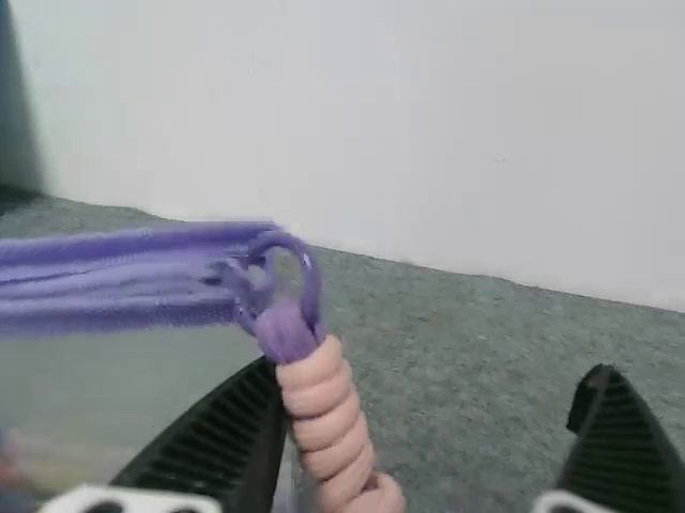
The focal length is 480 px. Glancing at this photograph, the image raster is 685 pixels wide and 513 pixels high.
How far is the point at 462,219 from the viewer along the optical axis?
1.721 feet

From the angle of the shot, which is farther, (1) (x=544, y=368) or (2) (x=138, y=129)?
(2) (x=138, y=129)

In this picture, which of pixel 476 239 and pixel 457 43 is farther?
pixel 476 239

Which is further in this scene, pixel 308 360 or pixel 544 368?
pixel 544 368

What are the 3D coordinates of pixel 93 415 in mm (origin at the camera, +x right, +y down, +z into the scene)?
(-174, 106, 325)

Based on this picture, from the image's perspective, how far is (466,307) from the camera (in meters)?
0.489

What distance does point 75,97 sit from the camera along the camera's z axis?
51.4 cm

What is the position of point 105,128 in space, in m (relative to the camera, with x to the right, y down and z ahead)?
(-0.270, -0.140, 0.528)

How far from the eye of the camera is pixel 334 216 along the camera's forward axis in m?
0.543

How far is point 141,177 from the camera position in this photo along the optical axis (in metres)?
0.551

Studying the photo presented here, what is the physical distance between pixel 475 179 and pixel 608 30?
170 mm

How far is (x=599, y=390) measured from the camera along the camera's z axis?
111mm

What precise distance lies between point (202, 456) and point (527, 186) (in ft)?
1.559

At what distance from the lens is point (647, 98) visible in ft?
1.446

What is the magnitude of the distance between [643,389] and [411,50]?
36.4 cm

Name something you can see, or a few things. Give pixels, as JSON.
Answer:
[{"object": "purple ring", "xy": [313, 286]}, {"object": "pouch", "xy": [119, 280]}]

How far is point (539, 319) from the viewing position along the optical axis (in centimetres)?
48.6

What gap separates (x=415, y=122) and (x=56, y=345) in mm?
372
